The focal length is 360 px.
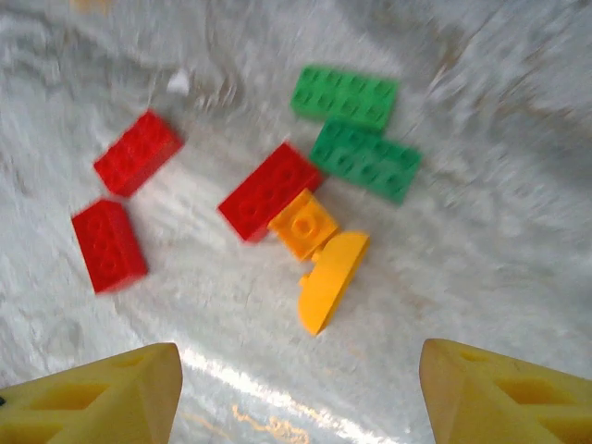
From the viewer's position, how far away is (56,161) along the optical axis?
0.31 meters

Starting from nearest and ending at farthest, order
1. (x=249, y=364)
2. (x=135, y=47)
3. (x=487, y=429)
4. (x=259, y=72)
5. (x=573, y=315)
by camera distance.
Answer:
(x=487, y=429), (x=573, y=315), (x=249, y=364), (x=259, y=72), (x=135, y=47)

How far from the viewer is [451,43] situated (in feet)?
0.77

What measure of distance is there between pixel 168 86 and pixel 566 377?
0.30m

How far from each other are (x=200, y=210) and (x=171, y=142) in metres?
0.05

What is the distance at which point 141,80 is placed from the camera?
0.968 feet

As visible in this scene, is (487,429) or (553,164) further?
(553,164)

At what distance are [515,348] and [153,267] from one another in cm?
24.3

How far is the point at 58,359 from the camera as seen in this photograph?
0.28 metres

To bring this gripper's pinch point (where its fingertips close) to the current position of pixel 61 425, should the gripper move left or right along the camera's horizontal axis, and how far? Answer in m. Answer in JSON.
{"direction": "left", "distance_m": 0.039}

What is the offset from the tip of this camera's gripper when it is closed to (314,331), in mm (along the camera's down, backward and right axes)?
(25, -107, 8)

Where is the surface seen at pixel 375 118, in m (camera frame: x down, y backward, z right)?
(-0.063, -0.220, 0.047)

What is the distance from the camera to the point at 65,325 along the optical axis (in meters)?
0.28

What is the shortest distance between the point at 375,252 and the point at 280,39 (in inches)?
6.75

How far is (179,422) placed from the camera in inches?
9.70

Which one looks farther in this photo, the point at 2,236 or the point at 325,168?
the point at 2,236

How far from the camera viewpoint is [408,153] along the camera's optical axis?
0.21 meters

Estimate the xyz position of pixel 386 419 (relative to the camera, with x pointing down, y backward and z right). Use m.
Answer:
(0.117, -0.213, 0.053)

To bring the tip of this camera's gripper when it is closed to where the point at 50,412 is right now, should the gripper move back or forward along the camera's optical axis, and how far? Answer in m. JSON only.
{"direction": "back", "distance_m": 0.033}

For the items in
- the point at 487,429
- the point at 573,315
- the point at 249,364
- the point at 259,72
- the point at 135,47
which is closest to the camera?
the point at 487,429

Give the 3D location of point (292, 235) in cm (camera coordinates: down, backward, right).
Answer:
(0.8, -22.3, -0.3)

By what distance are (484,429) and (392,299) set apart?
160mm

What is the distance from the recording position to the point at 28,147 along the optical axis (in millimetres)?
318

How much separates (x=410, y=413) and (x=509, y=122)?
7.24 inches

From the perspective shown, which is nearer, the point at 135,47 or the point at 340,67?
the point at 340,67

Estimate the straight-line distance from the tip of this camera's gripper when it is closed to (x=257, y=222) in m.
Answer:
0.14

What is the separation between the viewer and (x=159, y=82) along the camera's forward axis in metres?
0.29
